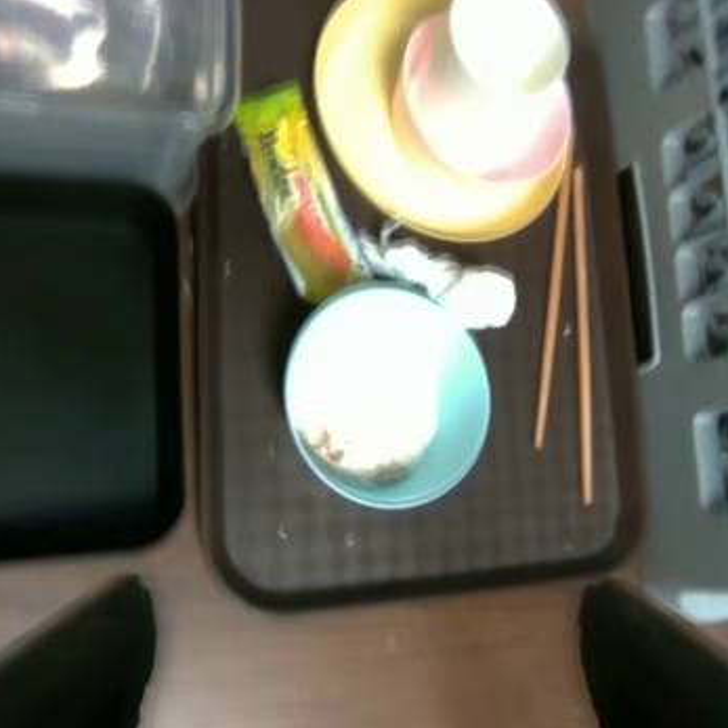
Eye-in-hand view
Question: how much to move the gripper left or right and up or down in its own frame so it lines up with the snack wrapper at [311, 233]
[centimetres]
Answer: Left by 3.2 centimetres, down by 3.2 centimetres.

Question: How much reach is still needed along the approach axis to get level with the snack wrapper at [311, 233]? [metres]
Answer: 0.329 metres.

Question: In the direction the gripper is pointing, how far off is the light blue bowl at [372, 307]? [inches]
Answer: 11.4 inches.

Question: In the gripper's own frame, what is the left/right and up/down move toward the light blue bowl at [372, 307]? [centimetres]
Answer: Right by 0.4 centimetres, down by 6.4 centimetres.

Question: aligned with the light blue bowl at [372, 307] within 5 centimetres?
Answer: No.

